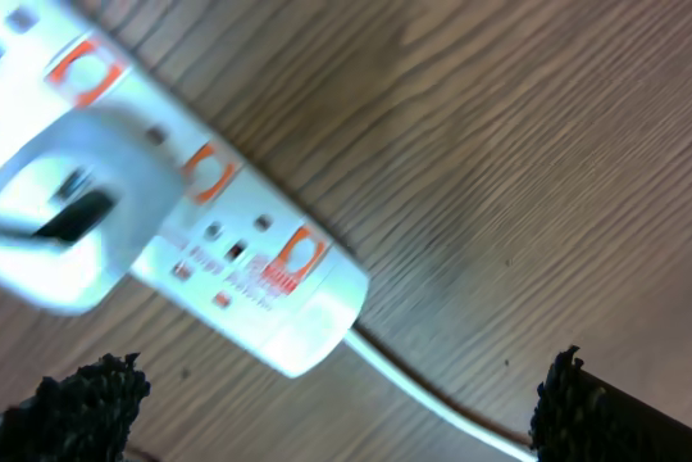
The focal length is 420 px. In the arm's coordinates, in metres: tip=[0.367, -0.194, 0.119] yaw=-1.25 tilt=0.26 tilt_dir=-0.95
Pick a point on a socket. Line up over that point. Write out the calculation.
Socket: at (245, 262)
Going straight down, the gripper lands at: (289, 232)
Gap right in the image ≈ -0.021 m
Gap up in the image ≈ -0.011 m
Image right, in the arm's axes = (cos(yaw), sin(yaw)) = (cos(-1.25), sin(-1.25)) = (0.315, -0.949)
Image up, in the arm's axes = (-sin(yaw), cos(yaw)) = (0.949, 0.315)
Move = gap right × image right + gap up × image up = -0.021 × (0.315, -0.949) + (-0.011) × (0.949, 0.315) = (-0.017, 0.016) m
Goal = tip + move = (0.367, -0.194) + (-0.017, 0.016) = (0.350, -0.178) m
Distance to move = √((-0.017)² + 0.016²) = 0.023 m
Lined up to begin with (within 0.02 m)? 0.023 ≥ 0.02, so no
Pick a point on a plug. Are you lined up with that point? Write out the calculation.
Plug: at (65, 220)
Going straight down, the gripper lands at: (289, 232)
Gap right in the image ≈ -0.073 m
Gap up in the image ≈ 0.024 m
Image right, in the arm's axes = (cos(yaw), sin(yaw)) = (cos(-1.25), sin(-1.25)) = (0.315, -0.949)
Image up, in the arm's axes = (-sin(yaw), cos(yaw)) = (0.949, 0.315)
Move = gap right × image right + gap up × image up = -0.073 × (0.315, -0.949) + 0.024 × (0.949, 0.315) = (0.000, 0.077) m
Goal = tip + move = (0.367, -0.194) + (0.000, 0.077) = (0.367, -0.117) m
Distance to move = √(0.000² + 0.077²) = 0.077 m
Lined up (within 0.02 m)? 0.077 ≥ 0.02, so no
